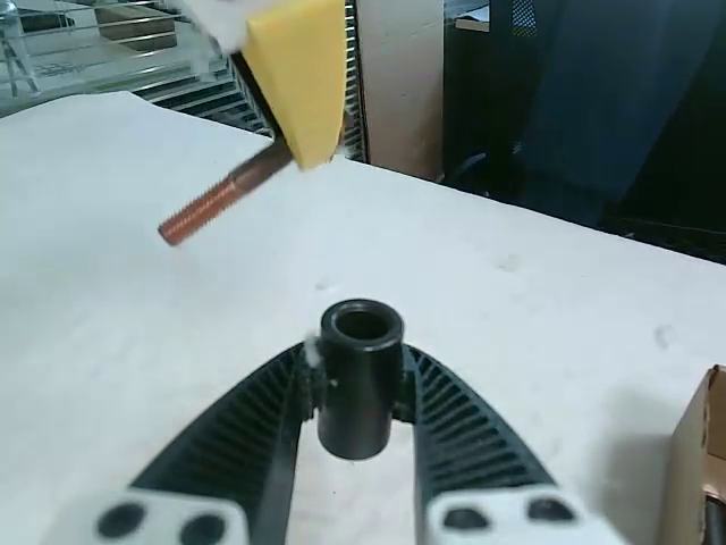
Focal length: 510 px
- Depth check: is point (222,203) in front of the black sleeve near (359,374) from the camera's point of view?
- no
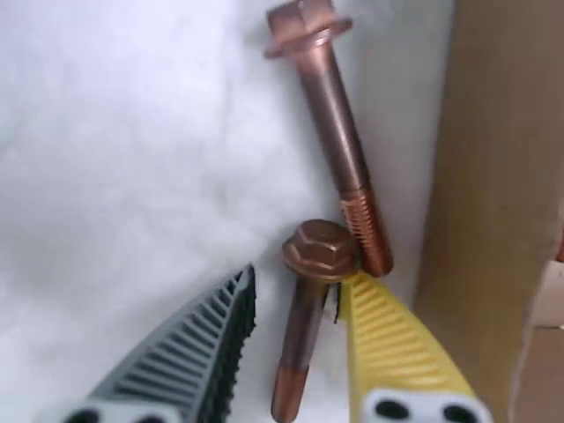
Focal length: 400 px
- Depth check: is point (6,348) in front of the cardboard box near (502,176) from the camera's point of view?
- no
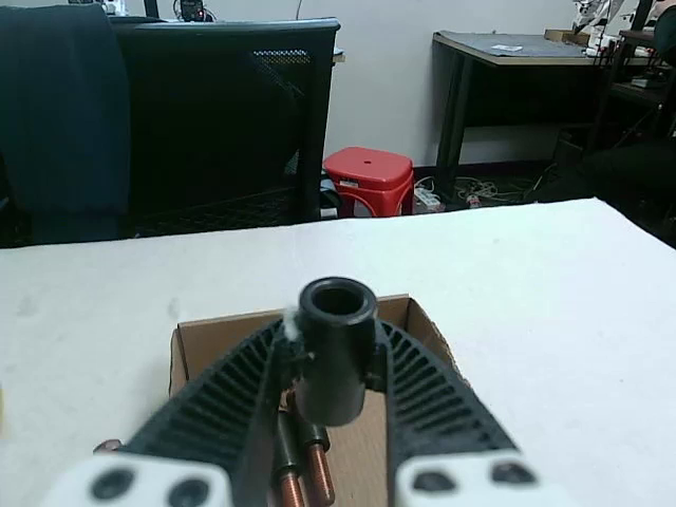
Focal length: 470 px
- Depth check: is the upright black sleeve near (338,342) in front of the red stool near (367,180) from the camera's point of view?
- yes
